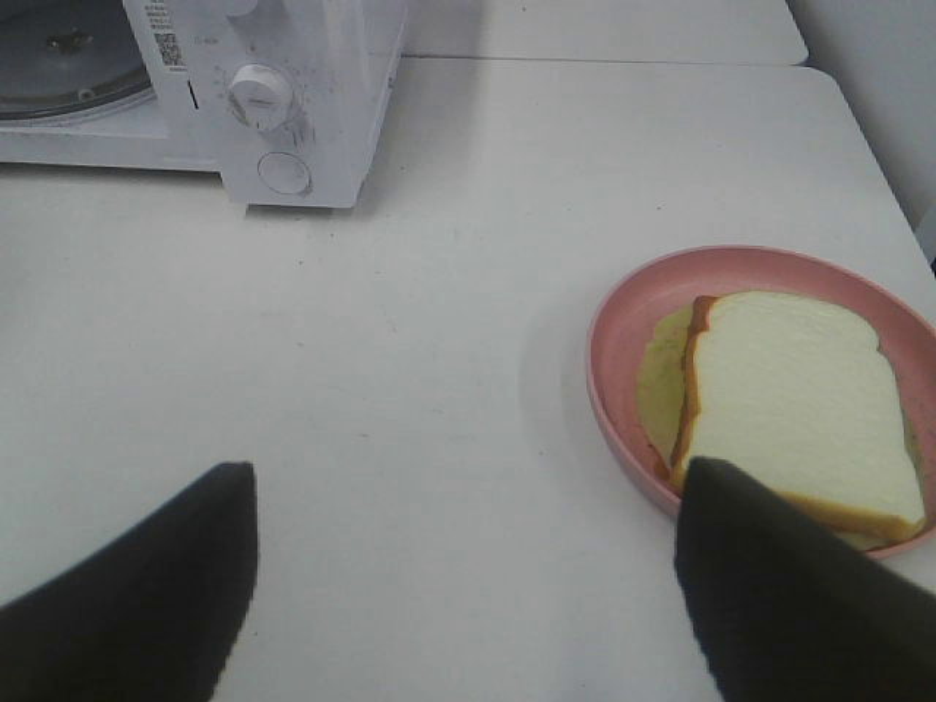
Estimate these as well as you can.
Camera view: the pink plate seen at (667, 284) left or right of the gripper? right
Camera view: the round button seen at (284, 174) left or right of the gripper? left
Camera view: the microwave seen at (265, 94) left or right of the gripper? left
